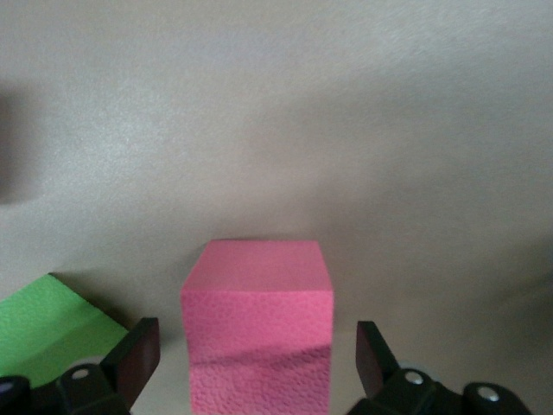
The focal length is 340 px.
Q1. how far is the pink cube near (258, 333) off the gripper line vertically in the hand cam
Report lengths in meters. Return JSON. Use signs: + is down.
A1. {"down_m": -0.017}

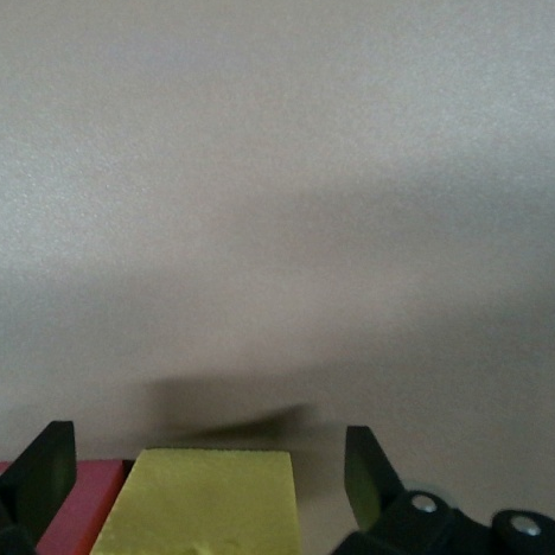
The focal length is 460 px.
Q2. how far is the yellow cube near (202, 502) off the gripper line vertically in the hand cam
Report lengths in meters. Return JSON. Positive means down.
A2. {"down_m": 0.011}

